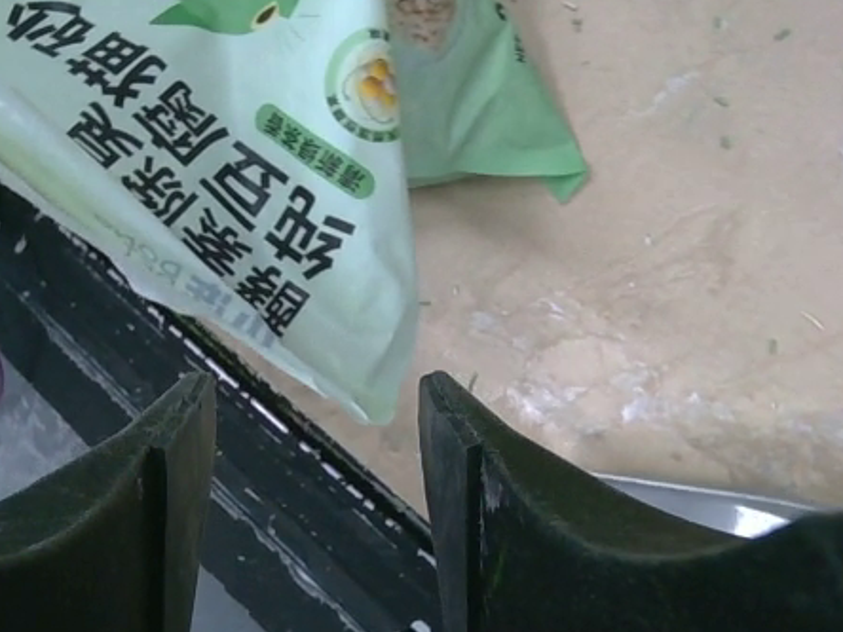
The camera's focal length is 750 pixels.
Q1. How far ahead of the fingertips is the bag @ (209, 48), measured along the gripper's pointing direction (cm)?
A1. 16 cm

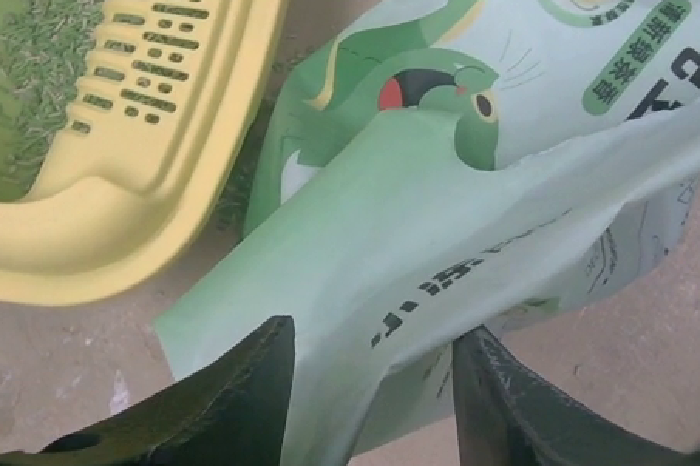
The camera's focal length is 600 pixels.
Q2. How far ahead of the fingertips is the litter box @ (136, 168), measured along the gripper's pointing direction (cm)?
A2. 9 cm

